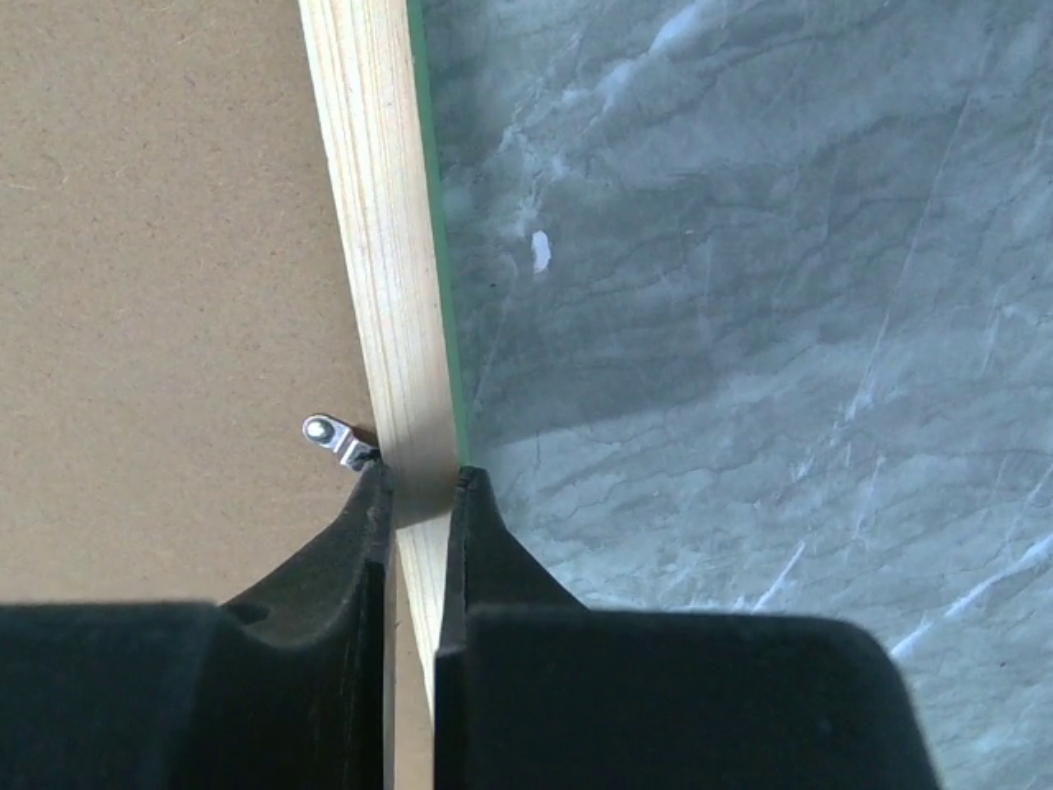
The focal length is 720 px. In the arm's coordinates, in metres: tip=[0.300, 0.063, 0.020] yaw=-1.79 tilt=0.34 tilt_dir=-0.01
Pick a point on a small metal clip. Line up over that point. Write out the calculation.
Small metal clip: pixel (328, 432)
Spot straight below the gripper: (439, 447)
Gap right in the image: about -0.025 m
Gap up in the image: about 0.005 m
Image right, in the arm's axes = (cos(yaw), sin(yaw)) = (cos(-1.79), sin(-1.79)) = (-0.217, -0.976)
Image up, in the arm's axes = (-sin(yaw), cos(yaw)) = (0.976, -0.217)
Move = gap right * image right + gap up * image up = -0.025 * (-0.217, -0.976) + 0.005 * (0.976, -0.217) = (0.010, 0.023) m
Target = tip + move = (0.300, 0.063) + (0.010, 0.023) = (0.310, 0.086) m
Distance to move = sqrt(0.010^2 + 0.023^2) = 0.025 m
Already lined up (within 0.02 m)? 0.025 >= 0.02, so no
